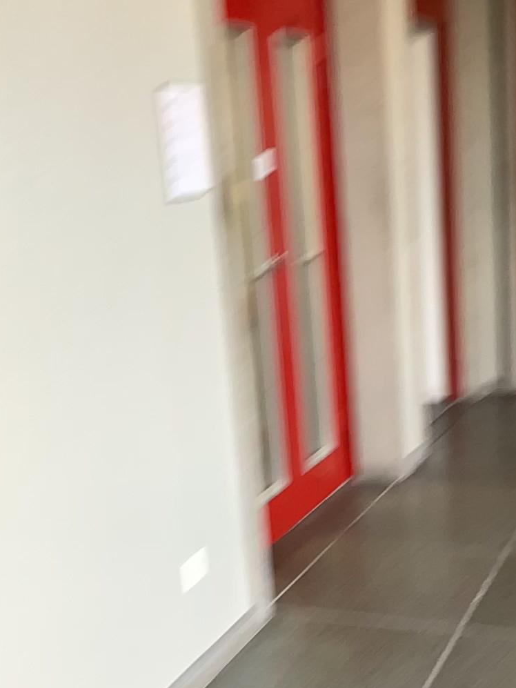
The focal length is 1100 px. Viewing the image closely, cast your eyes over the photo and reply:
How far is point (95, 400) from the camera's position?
9.23 ft

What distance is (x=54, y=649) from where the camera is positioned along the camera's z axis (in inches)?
104

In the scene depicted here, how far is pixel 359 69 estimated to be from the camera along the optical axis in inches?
193

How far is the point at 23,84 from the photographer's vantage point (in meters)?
2.56

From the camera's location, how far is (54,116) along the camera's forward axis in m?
2.67

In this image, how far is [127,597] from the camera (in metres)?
2.93

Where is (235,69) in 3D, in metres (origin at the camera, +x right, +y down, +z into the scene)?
(-0.08, -0.99, 4.11)

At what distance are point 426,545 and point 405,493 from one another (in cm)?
65

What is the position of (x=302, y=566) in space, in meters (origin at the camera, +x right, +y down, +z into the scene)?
(0.17, 0.84, 4.13)

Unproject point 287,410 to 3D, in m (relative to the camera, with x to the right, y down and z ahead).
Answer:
(0.12, 0.28, 4.55)

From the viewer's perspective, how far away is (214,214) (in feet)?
11.3

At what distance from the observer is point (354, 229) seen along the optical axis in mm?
5000

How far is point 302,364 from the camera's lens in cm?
472
